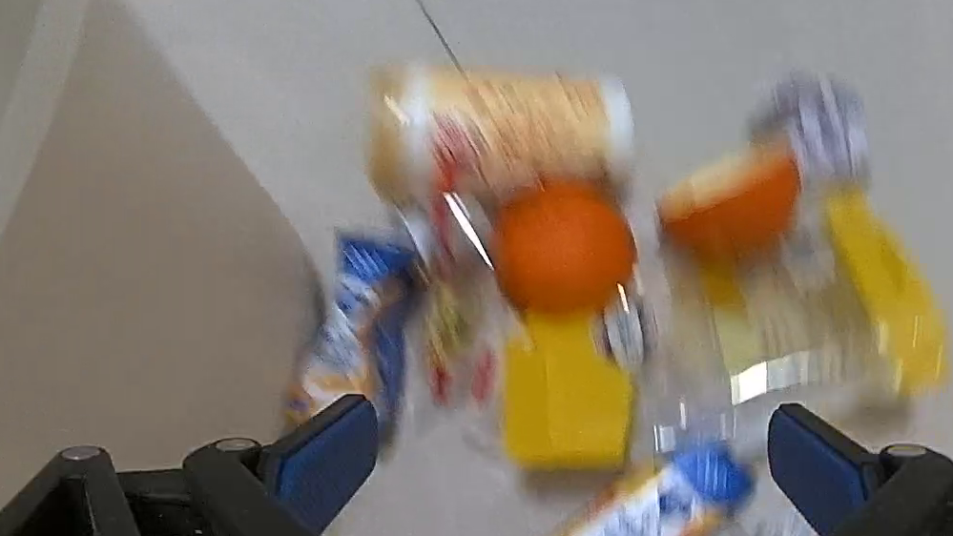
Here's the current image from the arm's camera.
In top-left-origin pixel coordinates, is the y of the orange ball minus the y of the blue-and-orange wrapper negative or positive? negative
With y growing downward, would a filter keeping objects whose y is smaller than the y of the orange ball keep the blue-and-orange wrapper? no
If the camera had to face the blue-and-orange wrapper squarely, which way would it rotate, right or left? right
